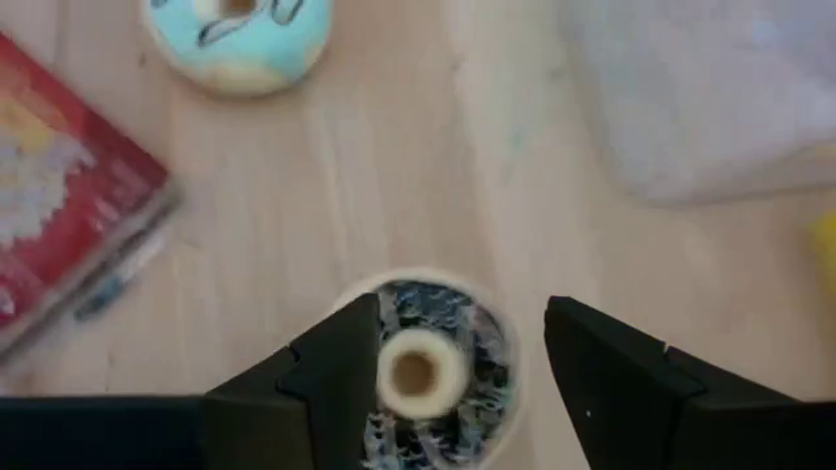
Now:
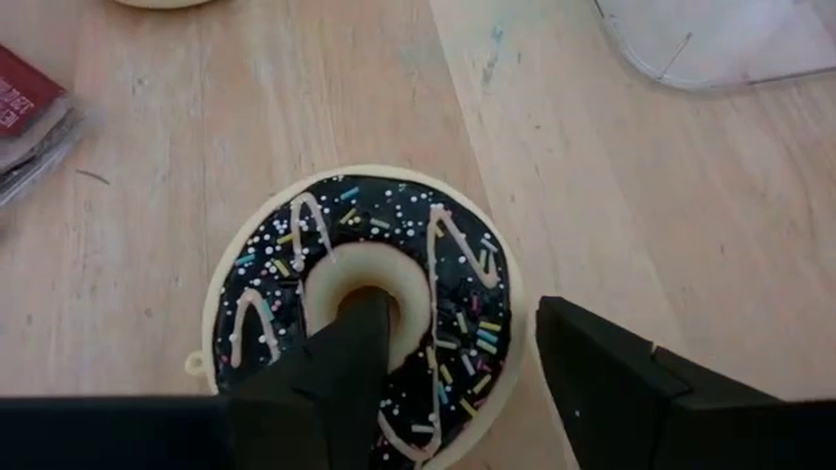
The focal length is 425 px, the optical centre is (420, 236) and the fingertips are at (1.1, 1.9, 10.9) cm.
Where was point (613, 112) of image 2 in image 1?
[599, 217]
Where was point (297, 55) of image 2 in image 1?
[353, 143]
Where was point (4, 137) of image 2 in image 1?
[127, 214]
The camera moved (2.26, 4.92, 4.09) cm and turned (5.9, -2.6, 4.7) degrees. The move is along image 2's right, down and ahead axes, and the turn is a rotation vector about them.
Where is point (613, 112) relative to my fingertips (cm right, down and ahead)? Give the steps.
Same point in image 1: (599, 217)
Lens distortion: small
Without the rotation = (599, 217) rotated by (-5.9, 2.6, -4.7) degrees = (622, 245)
Shift in y = 245 - 112 = 133 px
Pixels from centre = 245 - 236 = 9 px
Depth = (focal length * move down - pixels from centre * move ahead) / shift = (425 * 4.92 - 9 * 4.09) / 133 = (2091 - 36.81) / 133 = 2054.19 / 133 = 15.4 cm
Right of the camera = (x - centre x) * depth / focal length = (613 - 420) * 15.4 / 425 = 7.0 cm
Down from the camera = (y - centre y) * depth / focal length = (112 - 236) * 15.4 / 425 = -4.5 cm
From the fingertips = (right, down, depth) - fingertips = (7.0, -4.5, 15.4) - (1.1, 1.9, 10.9) = (5.9, -6.4, 4.5) cm
Would closing now pinch that exact spot? no
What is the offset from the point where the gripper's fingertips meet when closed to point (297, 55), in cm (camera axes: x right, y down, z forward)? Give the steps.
Same point in image 1: (353, 143)
Lens distortion: small
Without the rotation = (353, 143) rotated by (-5.9, 2.6, -4.7) degrees = (368, 193)
Shift in y = 193 - 55 = 138 px
Pixels from centre = 193 - 236 = -43 px
Depth = (focal length * move down - pixels from centre * move ahead) / shift = (425 * 4.92 - (-43) * 4.09) / 138 = (2091 - (-175.87)) / 138 = 2266.87 / 138 = 16.4 cm
Right of the camera = (x - centre x) * depth / focal length = (297 - 420) * 16.4 / 425 = -4.7 cm
Down from the camera = (y - centre y) * depth / focal length = (55 - 236) * 16.4 / 425 = -7.0 cm
From the fingertips = (right, down, depth) - fingertips = (-4.7, -7.0, 16.4) - (1.1, 1.9, 10.9) = (-5.8, -8.9, 5.5) cm
Would closing now pinch that exact spot? no
